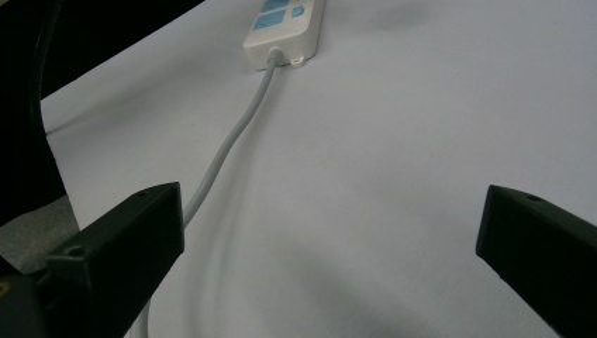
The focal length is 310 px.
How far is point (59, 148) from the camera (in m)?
0.357
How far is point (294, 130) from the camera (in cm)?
24.0
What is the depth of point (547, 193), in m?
0.148
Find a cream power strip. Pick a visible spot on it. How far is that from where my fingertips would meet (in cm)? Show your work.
Where the fingertips would meet: at (322, 186), depth ≈ 11.2 cm
Cream power strip: at (286, 24), depth ≈ 29.9 cm
Ahead = object depth − fingertip depth = 29.9 − 11.2 = 18.7 cm
Right of the fingertips ≈ -2.0 cm
Down from the fingertips ≈ -14.8 cm
Distance = √(ahead² + right² + down²) = √(18.7² + (-2.0)² + (-14.8)²) = 23.9 cm
